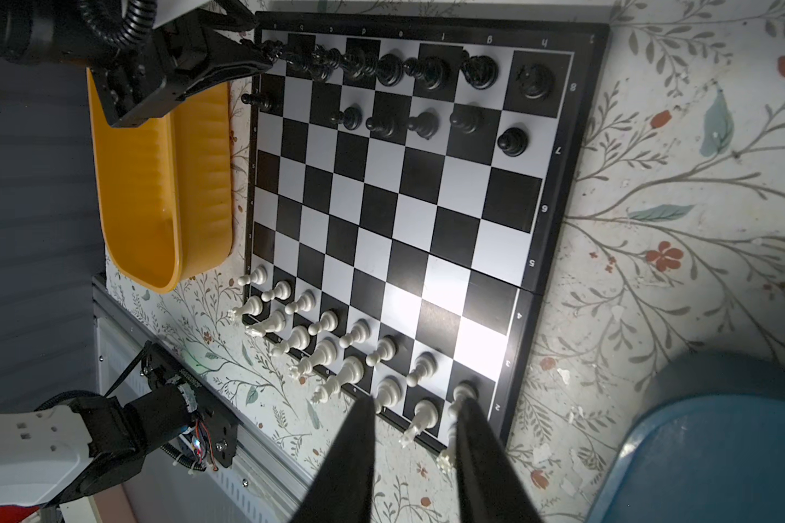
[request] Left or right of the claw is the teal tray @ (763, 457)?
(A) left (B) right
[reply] B
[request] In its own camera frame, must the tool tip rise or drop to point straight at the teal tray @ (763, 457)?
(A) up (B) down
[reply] B
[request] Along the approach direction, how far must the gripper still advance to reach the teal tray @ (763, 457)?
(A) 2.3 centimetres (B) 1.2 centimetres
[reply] A
